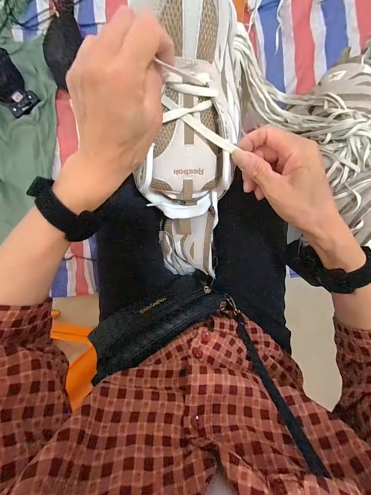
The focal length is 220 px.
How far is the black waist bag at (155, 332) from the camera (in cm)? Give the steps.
Opposite edges: (93, 379), (227, 294)
Actual size ≈ 25.0 cm
Size in pixels = √((227 - 93)² + (379 - 294)²) = 159 px
Distance = focal length × actual size / size in pixels = 220 × 25.0 / 159 = 34.6 cm
